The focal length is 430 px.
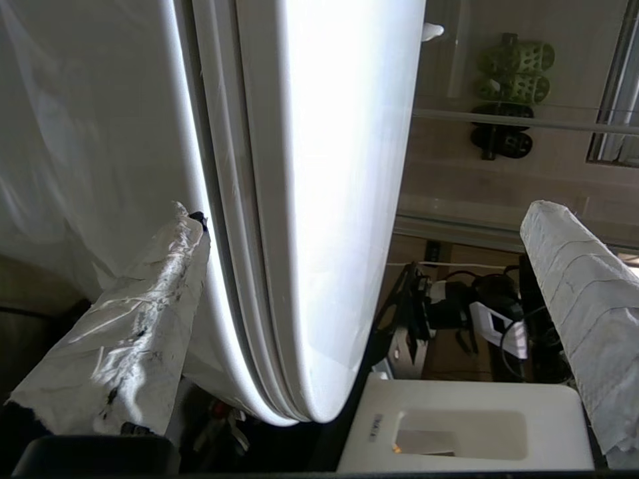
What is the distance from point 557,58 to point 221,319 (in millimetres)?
1632

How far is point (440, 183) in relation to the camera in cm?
177.2

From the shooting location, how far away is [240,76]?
0.17 metres

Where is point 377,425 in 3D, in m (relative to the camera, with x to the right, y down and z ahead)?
(0.067, 0.216, 0.499)

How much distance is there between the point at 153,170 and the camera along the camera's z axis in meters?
0.19

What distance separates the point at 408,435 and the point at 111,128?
0.46 metres

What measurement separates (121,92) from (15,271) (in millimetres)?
505

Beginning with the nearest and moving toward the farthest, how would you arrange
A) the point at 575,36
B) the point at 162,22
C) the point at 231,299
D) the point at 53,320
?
the point at 162,22
the point at 231,299
the point at 53,320
the point at 575,36

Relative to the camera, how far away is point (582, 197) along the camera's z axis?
1.57m

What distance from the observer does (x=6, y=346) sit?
557 millimetres

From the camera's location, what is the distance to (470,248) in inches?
53.13

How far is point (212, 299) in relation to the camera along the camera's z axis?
0.719ft

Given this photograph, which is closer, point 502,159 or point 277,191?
point 277,191

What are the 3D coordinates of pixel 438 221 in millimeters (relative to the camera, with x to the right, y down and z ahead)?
(376, -58, 1365)

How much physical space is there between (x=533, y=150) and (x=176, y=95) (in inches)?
66.42

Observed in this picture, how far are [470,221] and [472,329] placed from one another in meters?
0.68

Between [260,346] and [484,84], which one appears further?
[484,84]

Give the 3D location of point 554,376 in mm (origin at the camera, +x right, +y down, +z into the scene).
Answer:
(391, 227, 707)

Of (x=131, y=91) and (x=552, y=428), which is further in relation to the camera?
(x=552, y=428)

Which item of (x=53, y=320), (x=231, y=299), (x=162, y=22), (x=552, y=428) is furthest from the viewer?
(x=53, y=320)

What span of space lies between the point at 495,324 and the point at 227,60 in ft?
2.17

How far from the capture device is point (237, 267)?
0.698 ft

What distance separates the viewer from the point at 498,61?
4.979ft
